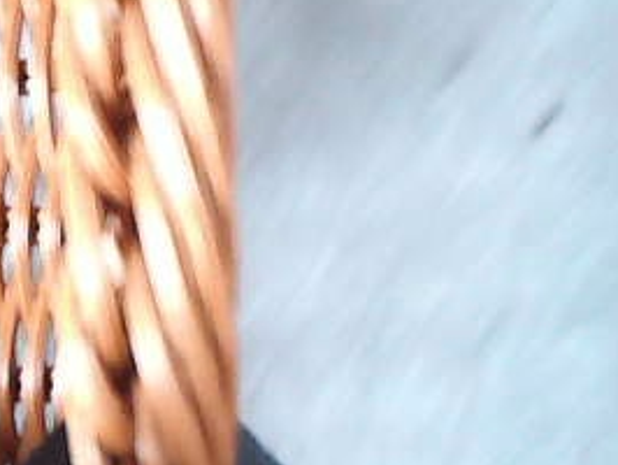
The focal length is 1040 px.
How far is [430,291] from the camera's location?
0.251 m

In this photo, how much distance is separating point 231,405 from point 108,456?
0.011 m

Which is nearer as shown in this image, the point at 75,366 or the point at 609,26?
the point at 75,366

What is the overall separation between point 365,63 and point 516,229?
55mm

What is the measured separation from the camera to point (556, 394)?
240 mm

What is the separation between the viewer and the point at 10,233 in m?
0.170

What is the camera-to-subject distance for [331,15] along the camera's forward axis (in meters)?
0.267

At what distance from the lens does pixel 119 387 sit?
3.43 inches

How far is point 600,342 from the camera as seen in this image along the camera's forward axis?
23.8 centimetres

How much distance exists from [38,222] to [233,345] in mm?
90

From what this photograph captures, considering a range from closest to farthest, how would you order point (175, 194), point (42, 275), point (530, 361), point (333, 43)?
point (175, 194) → point (42, 275) → point (530, 361) → point (333, 43)

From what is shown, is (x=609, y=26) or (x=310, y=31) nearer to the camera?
(x=609, y=26)

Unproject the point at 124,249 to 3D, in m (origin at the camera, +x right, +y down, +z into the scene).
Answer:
(-0.016, 0.002, 0.088)

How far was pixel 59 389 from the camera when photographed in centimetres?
16.5

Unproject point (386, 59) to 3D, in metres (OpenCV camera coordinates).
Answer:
(0.019, -0.043, 0.261)

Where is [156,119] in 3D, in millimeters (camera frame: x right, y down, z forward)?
(-12, -9, 84)

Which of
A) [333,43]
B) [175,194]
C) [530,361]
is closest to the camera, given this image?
[175,194]

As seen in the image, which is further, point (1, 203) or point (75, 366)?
point (1, 203)

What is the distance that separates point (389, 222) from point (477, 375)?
41mm

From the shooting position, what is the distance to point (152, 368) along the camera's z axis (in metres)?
0.085

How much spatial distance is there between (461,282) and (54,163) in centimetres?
11.4

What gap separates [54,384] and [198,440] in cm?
8.6

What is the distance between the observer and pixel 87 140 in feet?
0.284
